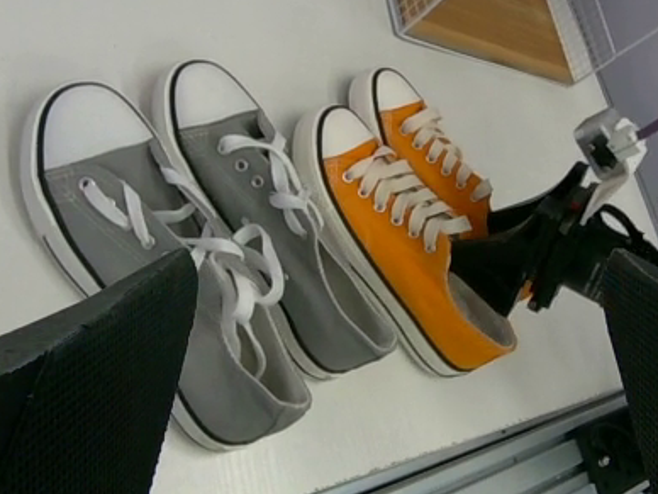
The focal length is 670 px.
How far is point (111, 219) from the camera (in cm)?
38.7
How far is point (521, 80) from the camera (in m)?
0.825
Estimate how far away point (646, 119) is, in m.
1.005
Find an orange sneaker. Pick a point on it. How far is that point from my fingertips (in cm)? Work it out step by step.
Where the fingertips would meet: at (398, 270), depth ≈ 14.9 cm
Orange sneaker: at (387, 223), depth ≈ 51.5 cm
Forward = object depth - fingertip depth = 51.5 - 14.9 = 36.6 cm
Right of the fingertips ≈ -1.7 cm
Down from the fingertips ≈ 0.8 cm
Straight-line distance = sqrt(forward^2 + right^2 + down^2) = sqrt(36.6^2 + (-1.7)^2 + 0.8^2) = 36.6 cm
